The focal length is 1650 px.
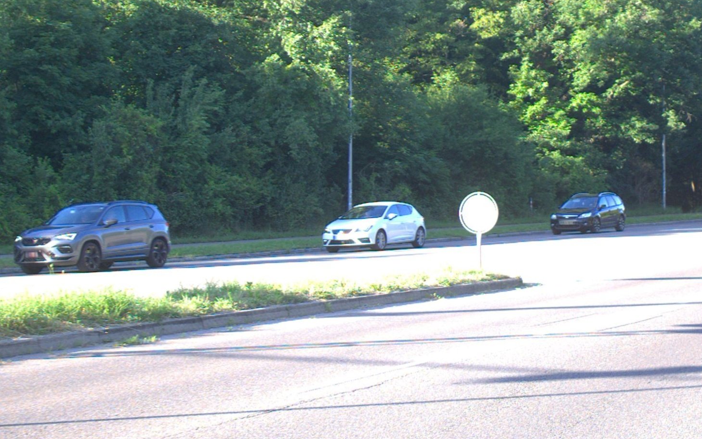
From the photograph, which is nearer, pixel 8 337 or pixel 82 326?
pixel 8 337

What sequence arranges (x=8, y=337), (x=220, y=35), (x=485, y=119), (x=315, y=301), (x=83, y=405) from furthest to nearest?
(x=485, y=119), (x=220, y=35), (x=315, y=301), (x=8, y=337), (x=83, y=405)

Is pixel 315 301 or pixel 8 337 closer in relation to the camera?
pixel 8 337

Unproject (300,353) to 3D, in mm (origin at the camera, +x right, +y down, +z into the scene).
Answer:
(-468, 1255, 15503)

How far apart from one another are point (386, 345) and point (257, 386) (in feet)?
11.3

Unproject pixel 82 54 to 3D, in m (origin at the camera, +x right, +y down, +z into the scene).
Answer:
(-8.71, -5.29, 53.53)

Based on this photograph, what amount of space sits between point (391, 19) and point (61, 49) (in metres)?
16.4

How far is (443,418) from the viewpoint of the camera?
37.0ft

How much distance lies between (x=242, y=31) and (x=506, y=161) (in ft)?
62.5

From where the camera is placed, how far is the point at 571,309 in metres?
21.3

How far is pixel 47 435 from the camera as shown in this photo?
10310mm

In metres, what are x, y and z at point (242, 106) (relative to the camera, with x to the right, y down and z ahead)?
(-4.03, -4.15, 61.09)

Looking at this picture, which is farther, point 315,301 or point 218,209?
point 218,209

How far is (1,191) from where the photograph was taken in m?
47.0

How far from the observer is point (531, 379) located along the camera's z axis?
1363 centimetres

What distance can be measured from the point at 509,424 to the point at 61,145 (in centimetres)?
4420

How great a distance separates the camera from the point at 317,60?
59217 mm

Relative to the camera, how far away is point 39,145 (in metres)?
52.0

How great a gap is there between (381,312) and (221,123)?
33908 mm

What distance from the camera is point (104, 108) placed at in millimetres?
54271

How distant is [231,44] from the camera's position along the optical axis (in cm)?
6016

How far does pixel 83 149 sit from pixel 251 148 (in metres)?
7.76

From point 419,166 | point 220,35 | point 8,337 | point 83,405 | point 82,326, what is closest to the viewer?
point 83,405
